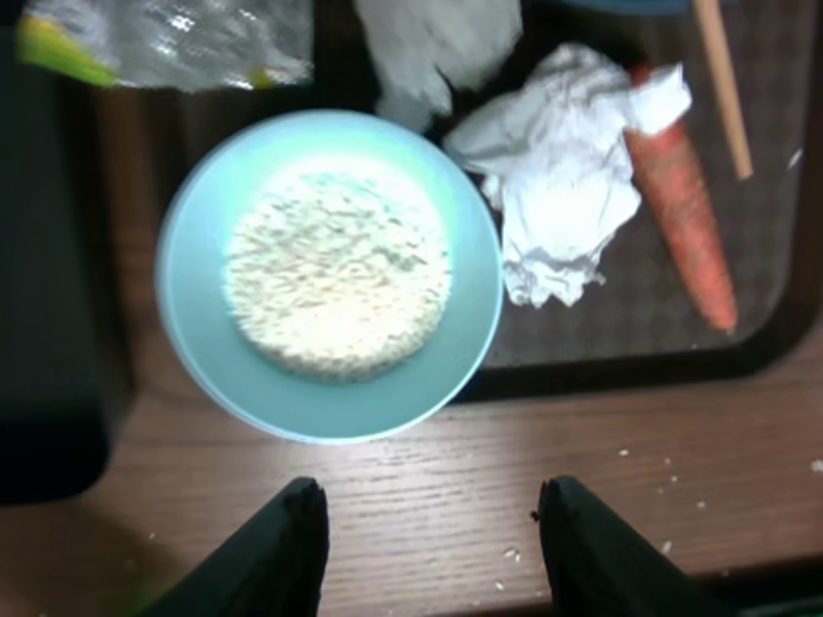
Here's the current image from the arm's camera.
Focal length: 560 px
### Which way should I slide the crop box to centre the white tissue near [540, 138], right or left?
right

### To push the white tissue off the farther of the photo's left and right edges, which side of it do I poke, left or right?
right

